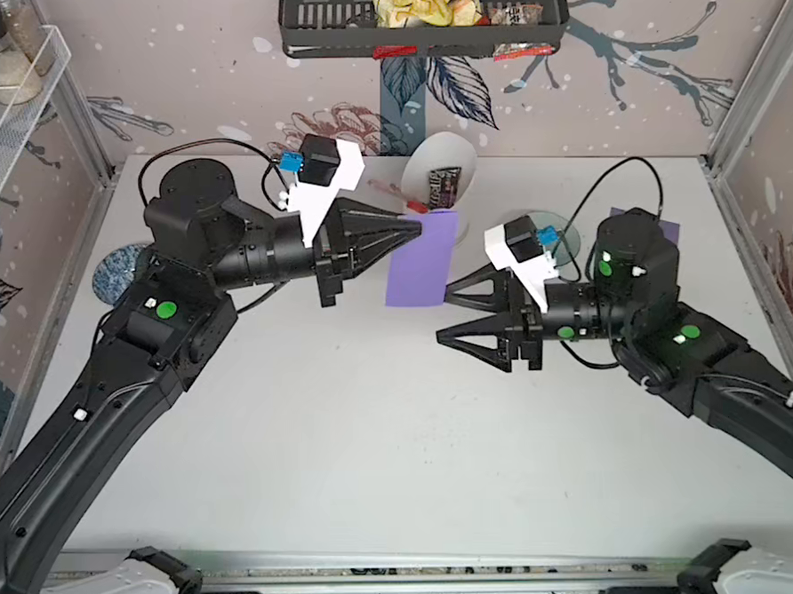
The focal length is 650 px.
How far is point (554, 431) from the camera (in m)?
0.907
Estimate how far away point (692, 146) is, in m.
1.252
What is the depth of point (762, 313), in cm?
103.8
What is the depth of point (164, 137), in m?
1.241
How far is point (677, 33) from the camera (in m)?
1.107
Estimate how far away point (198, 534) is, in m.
0.830
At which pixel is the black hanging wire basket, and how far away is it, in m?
(325, 8), 0.961 m
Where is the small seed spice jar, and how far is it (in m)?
(22, 22), 0.861 m
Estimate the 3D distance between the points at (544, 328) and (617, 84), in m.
0.720
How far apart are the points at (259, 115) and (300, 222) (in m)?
0.690
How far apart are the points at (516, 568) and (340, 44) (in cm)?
73.8
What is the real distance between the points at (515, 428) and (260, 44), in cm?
73.4
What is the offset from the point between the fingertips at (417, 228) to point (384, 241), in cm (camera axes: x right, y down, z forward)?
-3.0, 1.2, 0.2
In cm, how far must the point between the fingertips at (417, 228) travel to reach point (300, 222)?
10.9
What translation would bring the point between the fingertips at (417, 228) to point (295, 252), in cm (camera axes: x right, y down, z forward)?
-10.7, 2.0, -4.1
